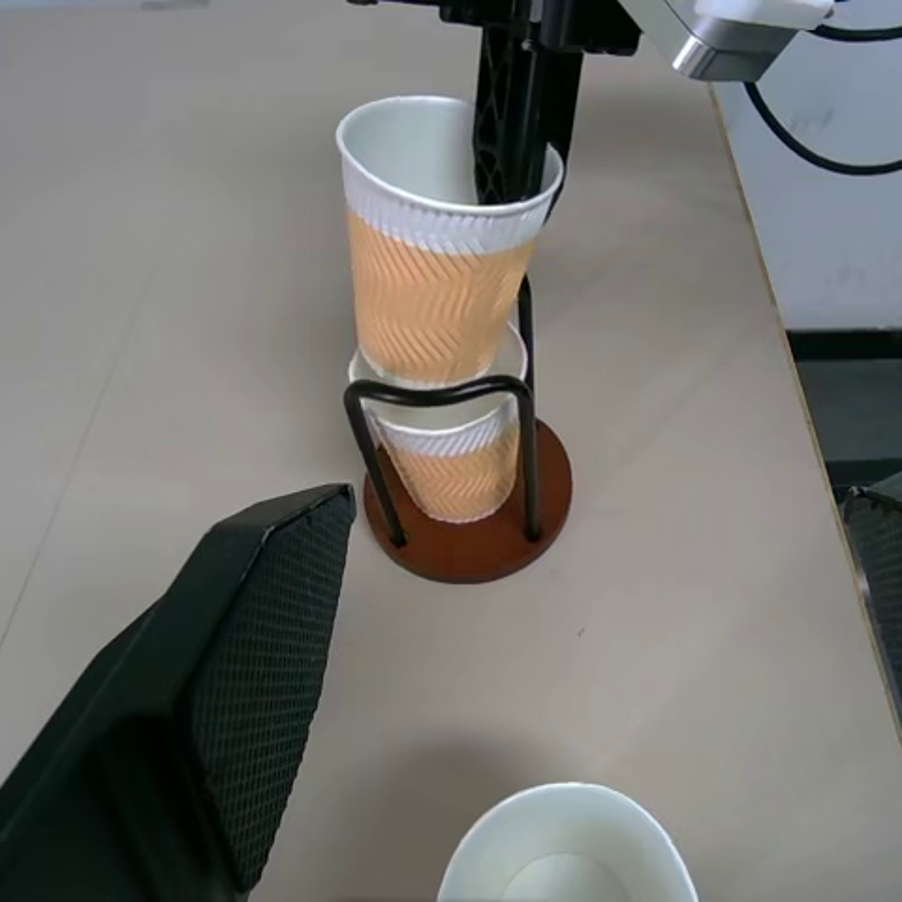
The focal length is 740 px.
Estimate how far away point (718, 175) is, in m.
0.498
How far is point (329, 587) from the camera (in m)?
0.095
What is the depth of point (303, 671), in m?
0.084
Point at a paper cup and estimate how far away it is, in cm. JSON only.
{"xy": [438, 258], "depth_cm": 22.9}
